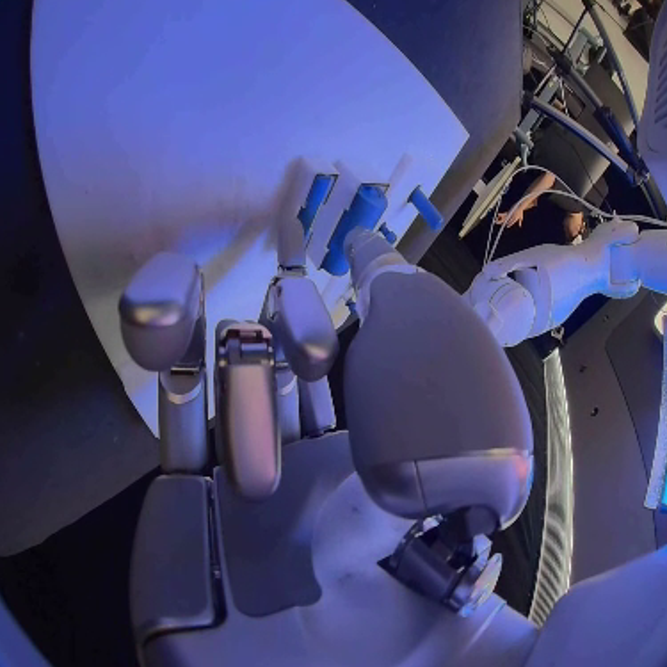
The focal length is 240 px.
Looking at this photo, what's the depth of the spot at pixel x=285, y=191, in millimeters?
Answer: 122 mm
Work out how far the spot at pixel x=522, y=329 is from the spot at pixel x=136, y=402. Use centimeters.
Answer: 45.8 cm
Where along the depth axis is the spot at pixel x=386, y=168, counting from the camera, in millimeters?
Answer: 174 mm
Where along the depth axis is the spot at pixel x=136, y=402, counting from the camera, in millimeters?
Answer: 146 mm
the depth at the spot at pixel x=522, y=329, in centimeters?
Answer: 29.5 cm
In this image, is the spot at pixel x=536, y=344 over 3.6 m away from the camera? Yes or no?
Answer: no
